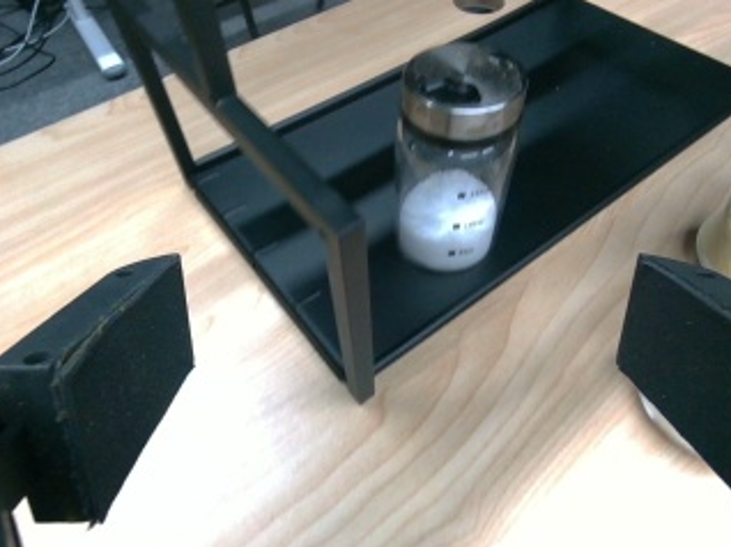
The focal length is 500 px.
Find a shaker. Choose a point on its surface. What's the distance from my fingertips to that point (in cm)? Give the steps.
Where the fingertips would meet: at (410, 305), depth ≈ 11.2 cm
Shaker: at (449, 157), depth ≈ 21.6 cm
Forward = object depth - fingertip depth = 21.6 - 11.2 = 10.4 cm
Right of the fingertips ≈ 2.7 cm
Down from the fingertips ≈ -5.8 cm
Straight-line distance = √(forward² + right² + down²) = √(10.4² + 2.7² + (-5.8)²) = 12.2 cm
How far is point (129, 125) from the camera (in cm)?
37.0
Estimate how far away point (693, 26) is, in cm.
45.1
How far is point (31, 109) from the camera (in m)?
1.489
